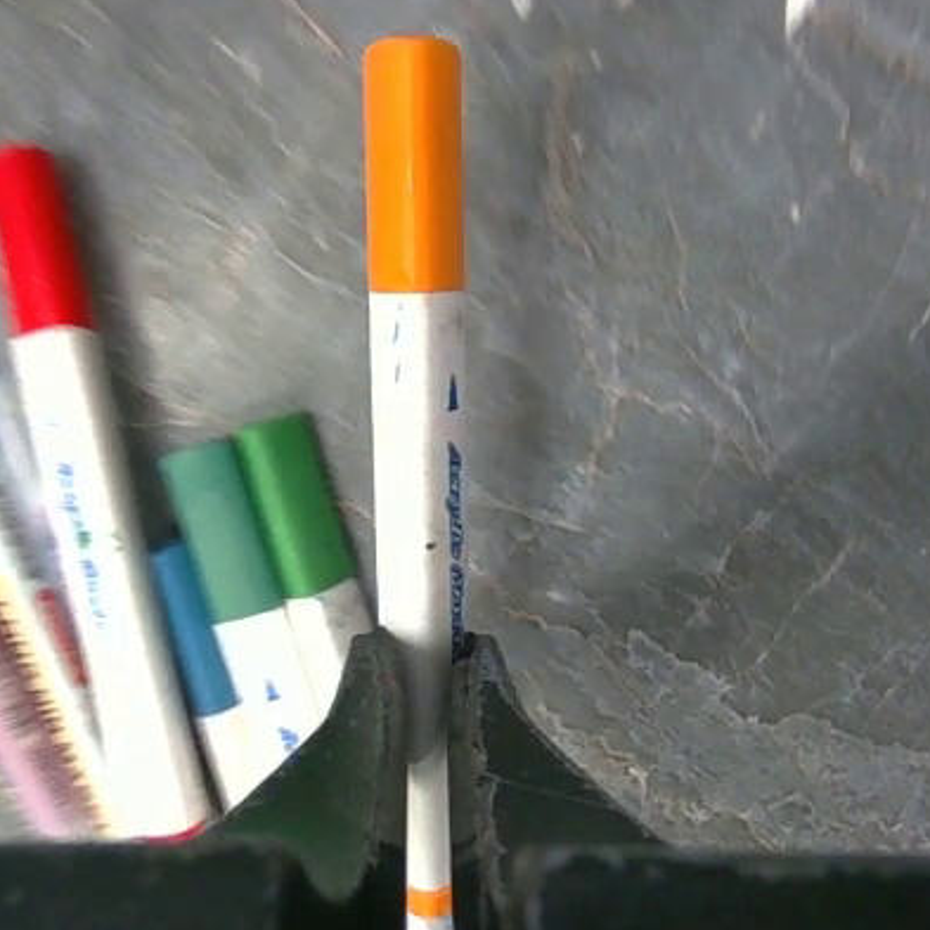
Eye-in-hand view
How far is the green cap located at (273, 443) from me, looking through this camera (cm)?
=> 17.0
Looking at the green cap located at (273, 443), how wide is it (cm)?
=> 1.3
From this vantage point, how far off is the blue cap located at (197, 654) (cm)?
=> 17.6
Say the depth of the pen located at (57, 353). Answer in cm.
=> 16.5
